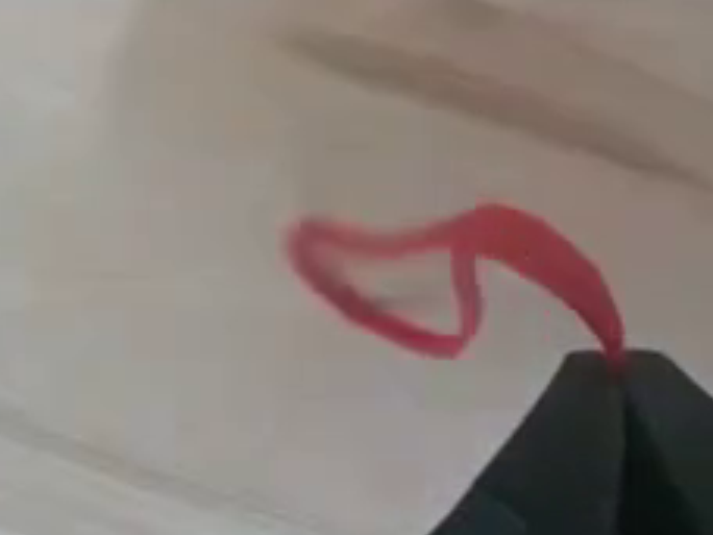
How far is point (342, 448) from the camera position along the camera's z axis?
0.576 feet

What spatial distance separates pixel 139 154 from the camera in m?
0.16

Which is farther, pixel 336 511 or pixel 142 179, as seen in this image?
pixel 336 511

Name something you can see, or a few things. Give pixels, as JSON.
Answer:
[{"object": "thin red rubber band", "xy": [429, 273]}]

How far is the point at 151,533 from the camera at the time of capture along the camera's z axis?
18.7 cm

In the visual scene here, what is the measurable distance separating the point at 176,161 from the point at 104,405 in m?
0.04

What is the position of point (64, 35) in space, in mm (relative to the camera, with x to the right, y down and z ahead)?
(-41, -34, 153)

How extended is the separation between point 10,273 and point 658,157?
103mm

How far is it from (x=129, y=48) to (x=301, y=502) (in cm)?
8.1

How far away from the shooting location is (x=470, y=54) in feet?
0.48

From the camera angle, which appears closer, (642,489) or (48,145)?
(642,489)

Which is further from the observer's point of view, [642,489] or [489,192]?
[489,192]

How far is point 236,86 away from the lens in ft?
0.50

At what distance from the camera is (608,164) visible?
150mm

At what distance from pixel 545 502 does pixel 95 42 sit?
11.0cm

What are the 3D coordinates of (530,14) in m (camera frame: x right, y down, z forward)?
(0.025, -0.036, 0.143)

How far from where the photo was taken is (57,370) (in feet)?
0.58

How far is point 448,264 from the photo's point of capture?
0.16 meters
